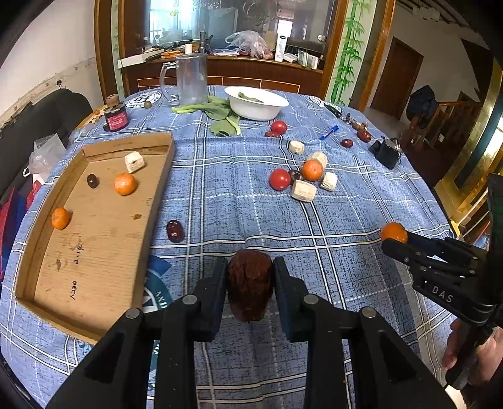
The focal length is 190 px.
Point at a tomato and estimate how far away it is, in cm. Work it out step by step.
Location: (280, 178)
Edges: (272, 187), (287, 171)
Size in the image = √((287 − 272)² + (187 − 171)²) = 22 px
True size ≈ 3.1 cm
Depth = focal length × true size ÷ size in the image = 190 × 3.1 ÷ 22 = 26.8 cm
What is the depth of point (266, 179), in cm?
28.5
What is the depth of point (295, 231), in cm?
23.4
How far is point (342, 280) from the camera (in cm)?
19.6
